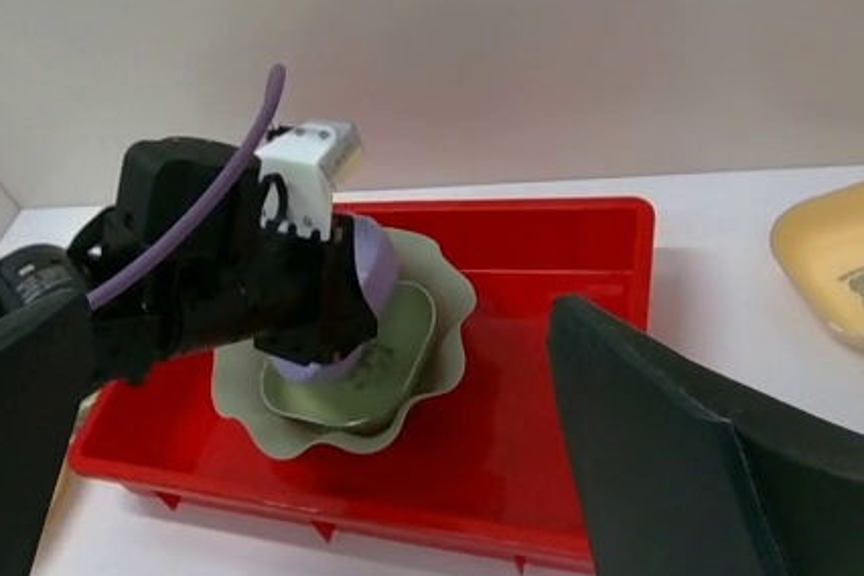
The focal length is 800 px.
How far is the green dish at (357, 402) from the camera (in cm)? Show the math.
Actual size ≈ 13.1 cm
Opposite edges: (290, 417), (432, 330)
Size in the image = sqrt((432 - 290)^2 + (417 - 330)^2) = 167 px
Distance from the camera = focal length * actual size / size in the image = 800 * 13.1 / 167 = 62.8 cm
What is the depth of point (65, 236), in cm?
99.6
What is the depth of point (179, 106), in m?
0.846
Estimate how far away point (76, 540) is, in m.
0.675
